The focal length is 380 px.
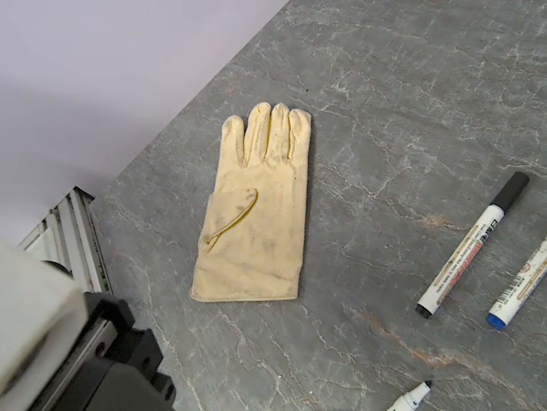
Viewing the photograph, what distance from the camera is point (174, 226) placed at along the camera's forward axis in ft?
1.66

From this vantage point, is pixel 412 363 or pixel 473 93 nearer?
pixel 412 363

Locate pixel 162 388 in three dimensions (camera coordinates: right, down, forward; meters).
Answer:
(-0.052, 0.082, 0.177)

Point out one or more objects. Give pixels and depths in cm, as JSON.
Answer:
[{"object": "black-capped pen", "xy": [471, 244], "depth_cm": 30.2}]

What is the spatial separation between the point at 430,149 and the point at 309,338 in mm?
207

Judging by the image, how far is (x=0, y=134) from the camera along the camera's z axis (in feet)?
1.86

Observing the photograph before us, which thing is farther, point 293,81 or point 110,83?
point 110,83

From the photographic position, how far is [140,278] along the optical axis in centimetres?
49.0

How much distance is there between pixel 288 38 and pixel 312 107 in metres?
0.14

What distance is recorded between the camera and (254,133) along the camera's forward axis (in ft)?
1.62

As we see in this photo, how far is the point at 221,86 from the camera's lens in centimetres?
59.5

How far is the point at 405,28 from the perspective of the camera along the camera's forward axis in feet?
1.52

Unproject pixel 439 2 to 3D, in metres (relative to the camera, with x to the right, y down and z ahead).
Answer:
(0.193, -0.218, 0.457)

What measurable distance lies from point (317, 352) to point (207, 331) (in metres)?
0.13

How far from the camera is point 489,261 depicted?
30.2cm

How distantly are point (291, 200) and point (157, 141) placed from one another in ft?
0.96

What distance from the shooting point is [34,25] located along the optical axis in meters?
0.51

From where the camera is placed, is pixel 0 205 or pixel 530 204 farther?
pixel 0 205
